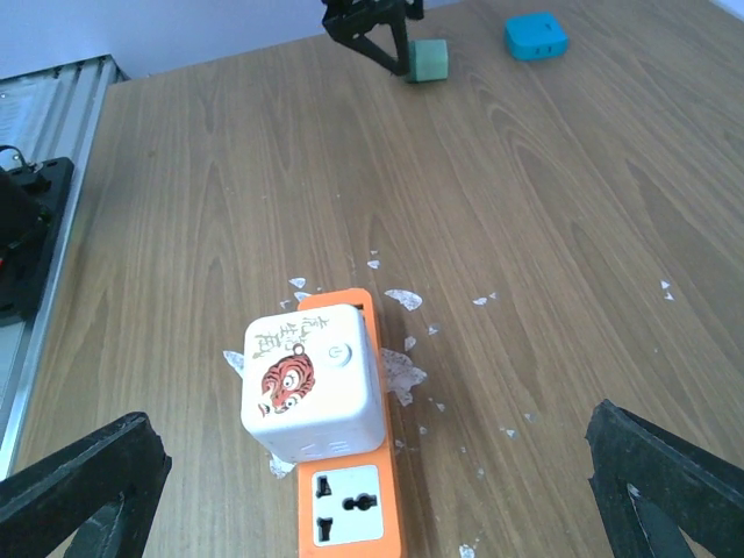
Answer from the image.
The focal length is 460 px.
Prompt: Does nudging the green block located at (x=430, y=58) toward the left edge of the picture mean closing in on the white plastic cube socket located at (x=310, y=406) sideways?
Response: yes

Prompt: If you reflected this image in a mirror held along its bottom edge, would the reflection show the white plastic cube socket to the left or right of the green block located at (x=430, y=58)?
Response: left

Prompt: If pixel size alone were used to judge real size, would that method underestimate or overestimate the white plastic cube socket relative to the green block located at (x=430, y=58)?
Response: overestimate

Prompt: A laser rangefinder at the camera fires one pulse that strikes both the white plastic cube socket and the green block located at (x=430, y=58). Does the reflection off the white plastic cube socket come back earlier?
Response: yes

